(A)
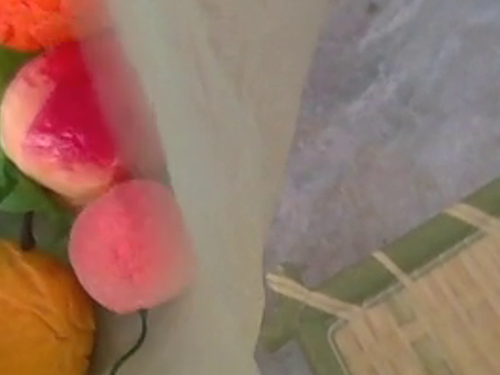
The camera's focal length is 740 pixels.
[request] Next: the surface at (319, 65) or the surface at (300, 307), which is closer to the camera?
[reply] surface at (300, 307)
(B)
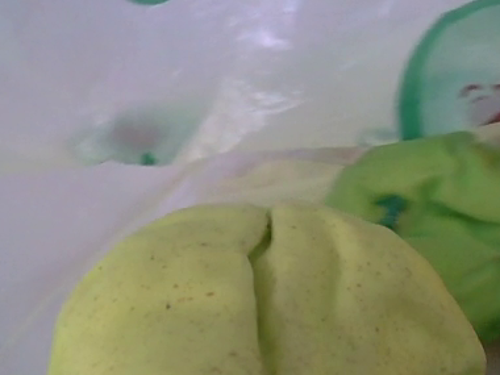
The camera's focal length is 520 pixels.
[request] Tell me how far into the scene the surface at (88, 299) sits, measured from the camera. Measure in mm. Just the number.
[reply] 73
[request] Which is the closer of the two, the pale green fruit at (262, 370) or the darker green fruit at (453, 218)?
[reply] pale green fruit
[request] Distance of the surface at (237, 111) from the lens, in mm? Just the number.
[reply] 150
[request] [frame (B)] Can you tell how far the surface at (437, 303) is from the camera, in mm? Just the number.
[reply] 80
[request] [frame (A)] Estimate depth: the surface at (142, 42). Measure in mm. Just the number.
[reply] 238
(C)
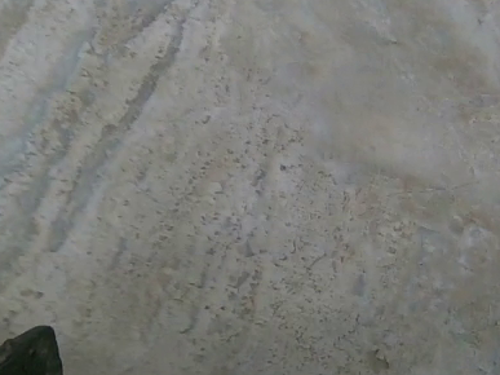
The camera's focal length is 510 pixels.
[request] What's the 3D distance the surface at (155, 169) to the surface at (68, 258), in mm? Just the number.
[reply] 35
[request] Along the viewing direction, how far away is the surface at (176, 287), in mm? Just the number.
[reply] 141
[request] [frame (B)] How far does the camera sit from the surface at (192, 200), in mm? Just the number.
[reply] 257
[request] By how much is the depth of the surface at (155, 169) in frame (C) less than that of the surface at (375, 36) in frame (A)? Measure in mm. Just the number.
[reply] 83
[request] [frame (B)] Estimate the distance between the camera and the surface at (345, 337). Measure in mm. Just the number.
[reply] 71
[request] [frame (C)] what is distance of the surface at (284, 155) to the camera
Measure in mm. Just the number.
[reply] 161
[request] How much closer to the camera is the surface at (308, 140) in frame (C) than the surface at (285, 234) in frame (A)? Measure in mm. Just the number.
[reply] 71
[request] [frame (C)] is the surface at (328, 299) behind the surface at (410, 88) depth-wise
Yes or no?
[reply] No.
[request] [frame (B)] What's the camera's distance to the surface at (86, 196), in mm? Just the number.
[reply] 291
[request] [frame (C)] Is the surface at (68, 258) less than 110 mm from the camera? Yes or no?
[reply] No.
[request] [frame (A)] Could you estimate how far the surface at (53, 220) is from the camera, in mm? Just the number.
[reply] 269
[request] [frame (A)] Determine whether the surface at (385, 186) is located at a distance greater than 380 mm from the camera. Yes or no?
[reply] No.
